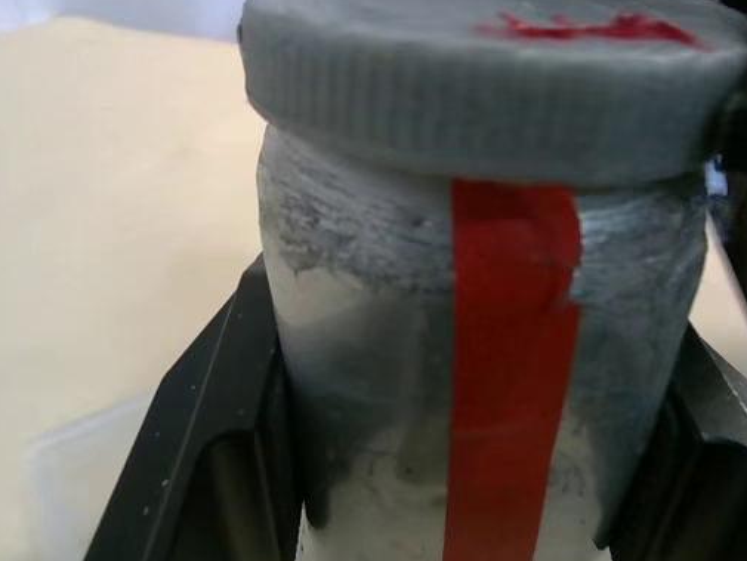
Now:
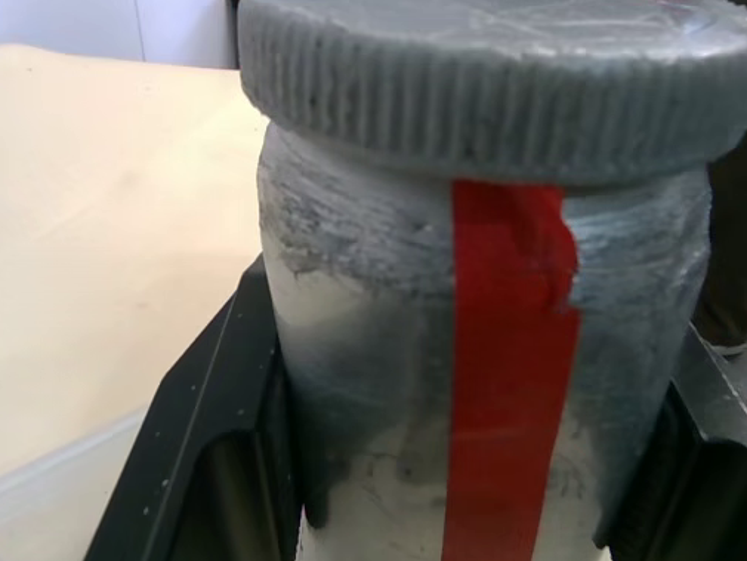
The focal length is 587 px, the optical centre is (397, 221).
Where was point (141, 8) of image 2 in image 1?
out of view
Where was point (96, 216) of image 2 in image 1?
[147, 186]
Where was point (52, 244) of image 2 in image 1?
[103, 211]
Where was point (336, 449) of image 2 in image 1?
on the gripper
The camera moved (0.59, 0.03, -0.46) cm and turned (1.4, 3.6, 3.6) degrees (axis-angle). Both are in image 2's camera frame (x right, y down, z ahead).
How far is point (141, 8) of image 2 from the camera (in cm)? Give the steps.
In image 1: out of view, so can't triangulate
Depth ≈ 90.1 cm
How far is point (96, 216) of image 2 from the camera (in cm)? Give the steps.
In image 1: (147, 186)
Lens distortion: small
With the camera's turn undone = (147, 186) rotated by (-1.4, -3.6, -3.6) degrees = (101, 217)
Disparity in x = 101 - 96 = 5 px, too small to triangulate
Depth ≈ 39.4 cm
